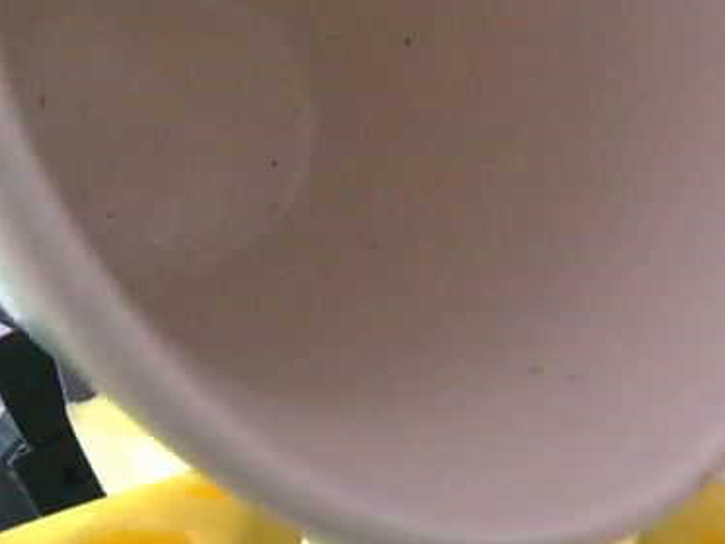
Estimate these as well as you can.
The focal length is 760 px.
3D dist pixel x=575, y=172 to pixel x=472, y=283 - 0.8 inches
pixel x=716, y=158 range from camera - 2.9 inches
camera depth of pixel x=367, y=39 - 4.7 inches
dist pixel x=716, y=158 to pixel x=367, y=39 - 2.5 inches
